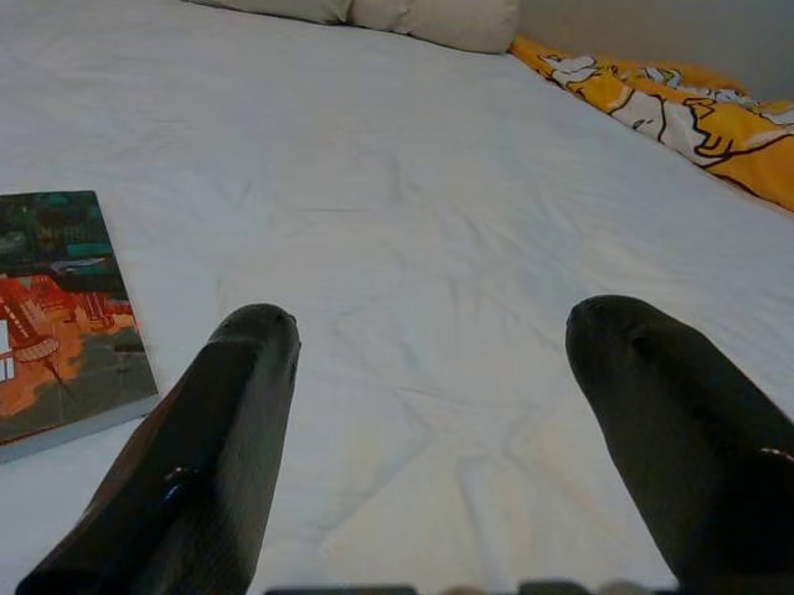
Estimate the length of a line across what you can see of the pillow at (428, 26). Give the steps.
Real span: about 31.9 cm
Edges: (365, 26), (517, 26)
Span in the image = 517 - 365 = 152 px
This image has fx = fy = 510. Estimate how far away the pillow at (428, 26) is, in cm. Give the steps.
Distance = focal length * real span / span in the image = 510 * 31.9 / 152 = 107.0 cm
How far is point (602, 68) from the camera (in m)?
0.97
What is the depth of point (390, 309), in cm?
33.8
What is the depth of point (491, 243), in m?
0.43
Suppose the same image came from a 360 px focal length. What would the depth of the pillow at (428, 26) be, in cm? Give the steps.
Distance = focal length * real span / span in the image = 360 * 31.9 / 152 = 75.6 cm
